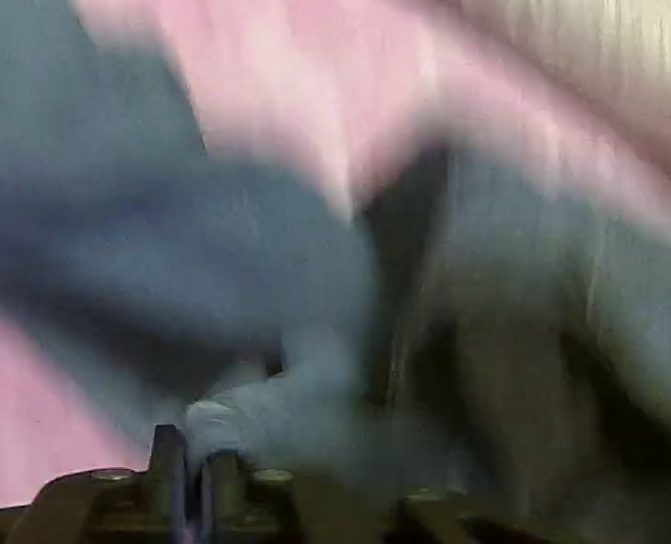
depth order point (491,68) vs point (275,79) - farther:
point (491,68)
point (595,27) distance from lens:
59 centimetres
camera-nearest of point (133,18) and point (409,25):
point (133,18)
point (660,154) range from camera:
66 centimetres
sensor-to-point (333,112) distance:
45 centimetres
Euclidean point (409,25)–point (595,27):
18 centimetres
